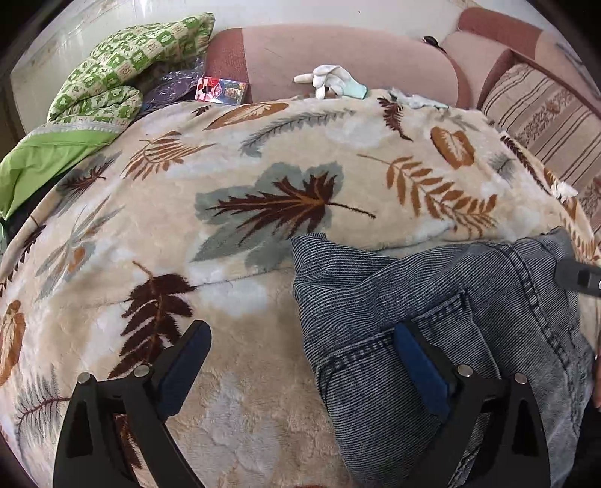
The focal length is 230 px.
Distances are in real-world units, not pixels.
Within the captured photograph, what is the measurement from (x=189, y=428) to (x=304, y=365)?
7.9cm

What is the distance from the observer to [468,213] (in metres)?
0.196

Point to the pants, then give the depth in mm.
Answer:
[432,300], 106 mm

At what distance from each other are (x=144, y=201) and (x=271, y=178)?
144 mm

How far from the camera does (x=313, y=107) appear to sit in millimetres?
359

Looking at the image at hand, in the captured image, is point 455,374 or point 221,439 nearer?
point 455,374

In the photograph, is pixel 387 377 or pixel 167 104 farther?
pixel 167 104

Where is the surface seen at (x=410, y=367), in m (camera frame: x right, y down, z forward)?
(0.048, 0.047, 0.083)

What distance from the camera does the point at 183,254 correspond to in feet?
0.536

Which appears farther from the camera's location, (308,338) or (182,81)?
(182,81)

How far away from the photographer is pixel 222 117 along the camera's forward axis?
0.351 meters

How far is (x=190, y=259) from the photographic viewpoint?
0.520 feet

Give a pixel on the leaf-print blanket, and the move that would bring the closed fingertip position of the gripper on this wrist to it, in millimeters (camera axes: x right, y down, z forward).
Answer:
(233, 158), offset (-79, -154, 118)

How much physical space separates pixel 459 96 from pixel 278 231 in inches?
30.45

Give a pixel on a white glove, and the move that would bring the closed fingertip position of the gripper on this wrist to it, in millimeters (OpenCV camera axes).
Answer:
(331, 81), offset (70, -431, 270)

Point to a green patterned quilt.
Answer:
(124, 68)

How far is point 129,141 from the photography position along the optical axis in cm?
30.5

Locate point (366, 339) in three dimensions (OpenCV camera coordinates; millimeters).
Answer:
(32, 39, 102)

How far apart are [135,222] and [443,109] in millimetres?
696

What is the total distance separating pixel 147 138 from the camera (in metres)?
0.303

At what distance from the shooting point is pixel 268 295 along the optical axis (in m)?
0.144
